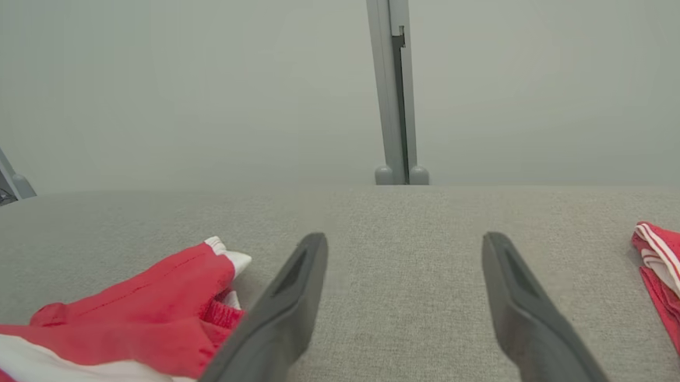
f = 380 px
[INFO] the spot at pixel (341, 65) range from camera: 72.4 centimeters
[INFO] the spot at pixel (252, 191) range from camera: 49.7 centimeters
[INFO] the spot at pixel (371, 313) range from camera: 27.3 centimeters
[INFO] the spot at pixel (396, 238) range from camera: 35.0 centimeters
